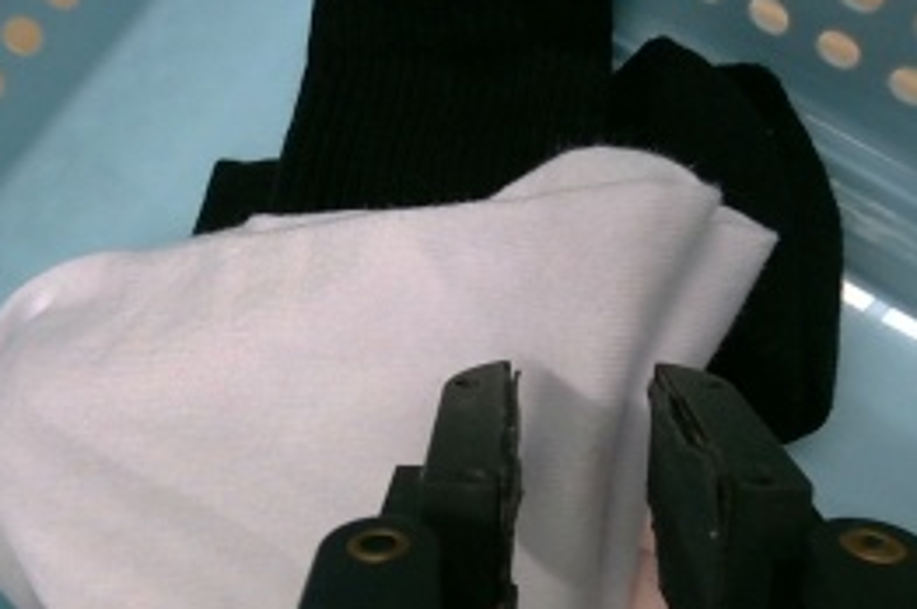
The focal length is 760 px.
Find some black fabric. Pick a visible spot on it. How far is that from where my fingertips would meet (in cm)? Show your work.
Where the fingertips would meet: at (576, 435), depth: about 11.2 cm
Black fabric: at (705, 113), depth: about 13.8 cm
Ahead = object depth - fingertip depth = 13.8 - 11.2 = 2.6 cm
Right of the fingertips: about 2.6 cm
Down from the fingertips: about -5.7 cm
Distance = sqrt(ahead^2 + right^2 + down^2) = sqrt(2.6^2 + 2.6^2 + (-5.7)^2) = 6.8 cm
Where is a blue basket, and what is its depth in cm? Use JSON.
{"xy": [15, 110], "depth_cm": 19.0}
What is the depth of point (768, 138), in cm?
13.4
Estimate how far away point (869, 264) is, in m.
0.15
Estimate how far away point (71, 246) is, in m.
0.19
